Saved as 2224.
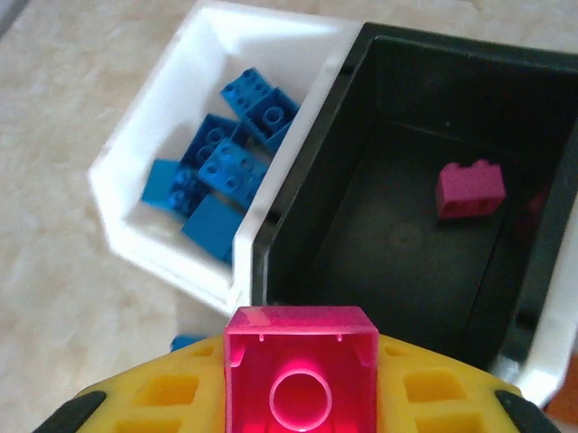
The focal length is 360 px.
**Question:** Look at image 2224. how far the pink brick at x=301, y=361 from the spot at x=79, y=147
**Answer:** 35.2 cm

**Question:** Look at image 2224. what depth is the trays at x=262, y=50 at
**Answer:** 24.7 cm

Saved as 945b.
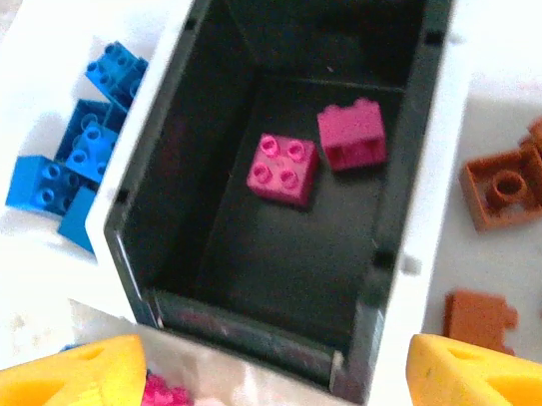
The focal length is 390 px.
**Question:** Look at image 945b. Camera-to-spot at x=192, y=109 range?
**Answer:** 19.6 cm

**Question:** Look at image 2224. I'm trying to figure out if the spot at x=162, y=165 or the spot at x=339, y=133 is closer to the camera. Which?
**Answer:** The spot at x=339, y=133

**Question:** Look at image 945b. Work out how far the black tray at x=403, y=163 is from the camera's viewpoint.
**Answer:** 14.0 cm

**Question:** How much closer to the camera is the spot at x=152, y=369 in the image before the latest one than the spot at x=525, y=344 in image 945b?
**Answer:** 10.6 cm

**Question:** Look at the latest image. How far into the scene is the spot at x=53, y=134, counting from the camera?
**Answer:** 26.3 cm

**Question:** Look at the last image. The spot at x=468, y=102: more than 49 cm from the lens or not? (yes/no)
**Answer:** No

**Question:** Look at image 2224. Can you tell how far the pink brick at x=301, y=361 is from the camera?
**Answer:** 7.0 cm

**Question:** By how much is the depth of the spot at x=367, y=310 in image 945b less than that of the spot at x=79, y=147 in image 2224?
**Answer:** 20.9 cm

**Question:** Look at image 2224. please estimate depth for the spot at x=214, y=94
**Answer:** 27.7 cm

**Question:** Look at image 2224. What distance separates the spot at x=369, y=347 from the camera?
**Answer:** 7.0 cm

